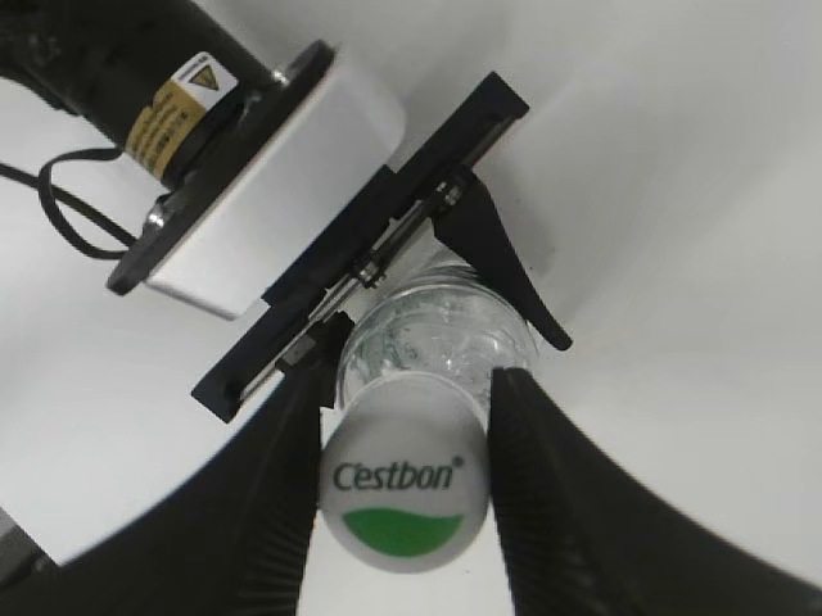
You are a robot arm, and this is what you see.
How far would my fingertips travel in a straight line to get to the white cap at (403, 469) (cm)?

around 1.1 centimeters

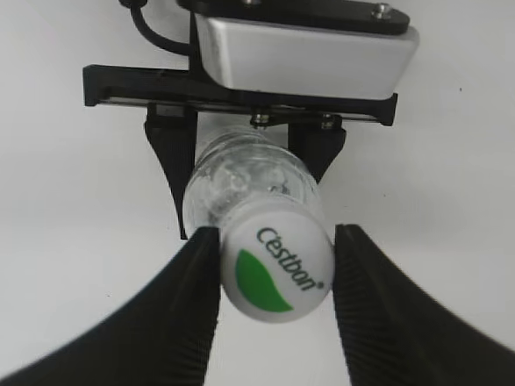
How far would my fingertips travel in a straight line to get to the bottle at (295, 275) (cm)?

around 0.7 centimeters

